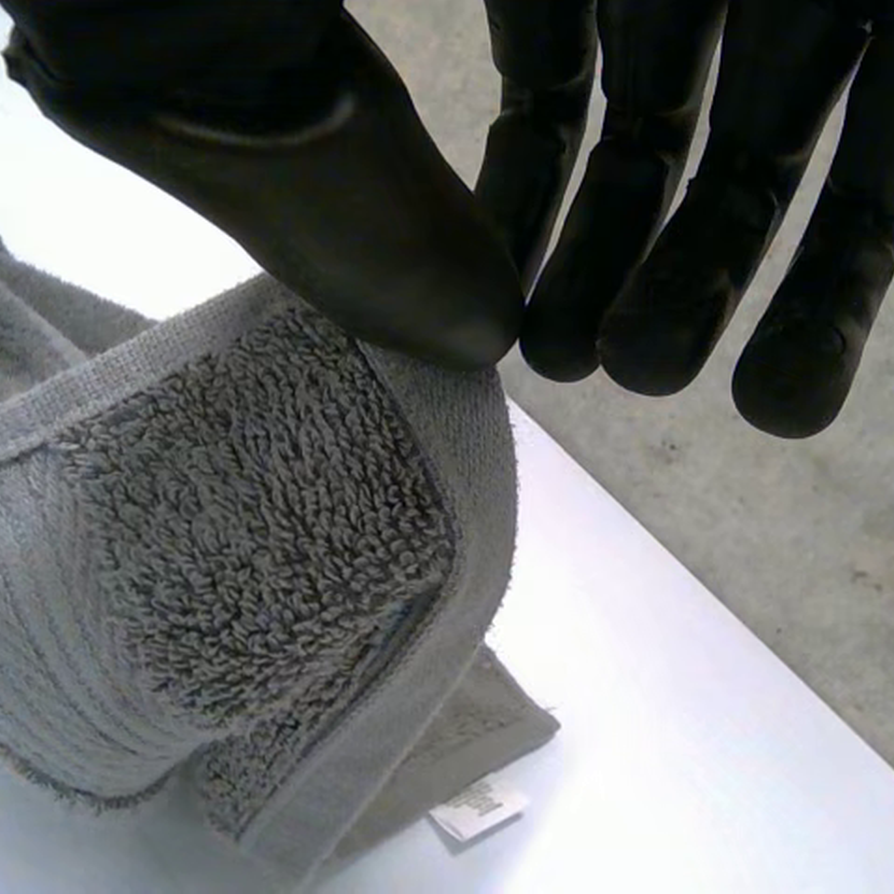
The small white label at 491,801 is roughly 1.8 centimeters across.
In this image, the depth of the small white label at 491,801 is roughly 31.7 centimeters.
